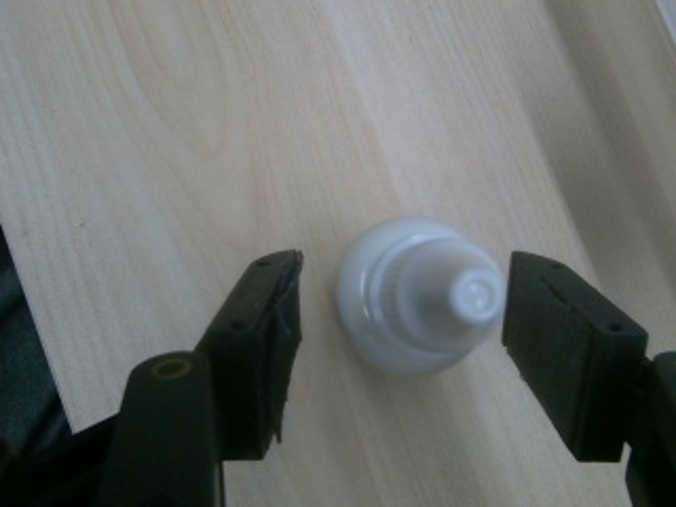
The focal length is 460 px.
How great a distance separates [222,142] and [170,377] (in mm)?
86

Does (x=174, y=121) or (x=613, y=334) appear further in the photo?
(x=174, y=121)

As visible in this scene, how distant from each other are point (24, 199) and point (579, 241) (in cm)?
16.2

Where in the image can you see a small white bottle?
(419, 309)

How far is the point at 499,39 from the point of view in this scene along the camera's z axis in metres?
0.140

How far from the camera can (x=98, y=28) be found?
13.7cm

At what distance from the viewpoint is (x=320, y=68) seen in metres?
0.138

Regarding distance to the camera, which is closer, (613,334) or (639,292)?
(613,334)

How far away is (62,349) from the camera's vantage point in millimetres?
129

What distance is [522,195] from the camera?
0.450 ft

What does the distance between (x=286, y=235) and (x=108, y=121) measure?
2.38 inches

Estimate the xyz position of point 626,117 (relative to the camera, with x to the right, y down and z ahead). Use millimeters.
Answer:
(91, -43, 140)

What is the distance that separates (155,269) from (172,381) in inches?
2.93

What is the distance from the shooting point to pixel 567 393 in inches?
2.92

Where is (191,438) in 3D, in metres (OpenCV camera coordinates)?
(-0.017, 0.022, 0.054)

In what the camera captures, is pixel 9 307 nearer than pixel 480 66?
No

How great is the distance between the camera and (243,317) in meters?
0.073

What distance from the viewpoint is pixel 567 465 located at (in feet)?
0.432
